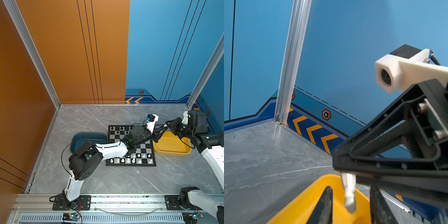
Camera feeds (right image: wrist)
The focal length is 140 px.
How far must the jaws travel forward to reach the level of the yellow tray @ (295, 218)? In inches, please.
I'd say 4.4 in.

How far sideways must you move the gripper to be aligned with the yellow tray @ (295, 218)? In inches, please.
4.6 in left.

